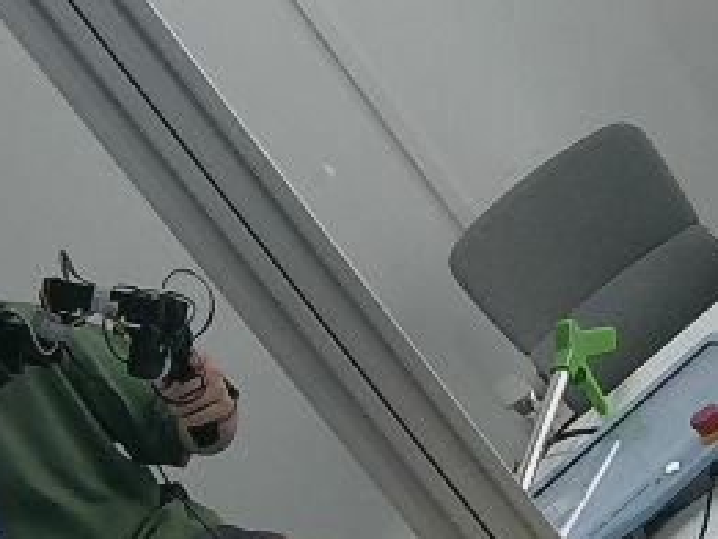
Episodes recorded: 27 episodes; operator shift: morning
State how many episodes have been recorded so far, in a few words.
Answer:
27 episodes
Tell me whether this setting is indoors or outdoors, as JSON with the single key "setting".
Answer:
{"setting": "indoors"}
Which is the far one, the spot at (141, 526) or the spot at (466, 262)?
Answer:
the spot at (466, 262)
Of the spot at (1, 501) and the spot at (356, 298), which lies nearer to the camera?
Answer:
the spot at (356, 298)
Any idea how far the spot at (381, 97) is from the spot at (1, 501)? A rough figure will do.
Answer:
approx. 1.3 m
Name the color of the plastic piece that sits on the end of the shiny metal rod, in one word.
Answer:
Green
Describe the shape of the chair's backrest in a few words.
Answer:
A rectangle with rounded corners
